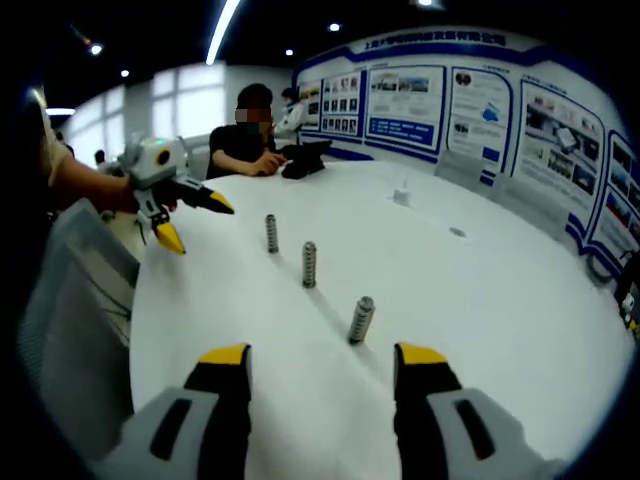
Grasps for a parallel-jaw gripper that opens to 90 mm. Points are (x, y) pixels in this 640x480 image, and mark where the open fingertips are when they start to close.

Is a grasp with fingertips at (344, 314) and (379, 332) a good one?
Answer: Yes

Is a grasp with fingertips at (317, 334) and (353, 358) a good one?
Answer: No

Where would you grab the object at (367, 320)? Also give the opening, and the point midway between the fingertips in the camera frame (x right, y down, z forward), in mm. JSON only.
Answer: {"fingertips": [[328, 330], [389, 318]], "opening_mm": 57, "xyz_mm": [32, 68, 172]}

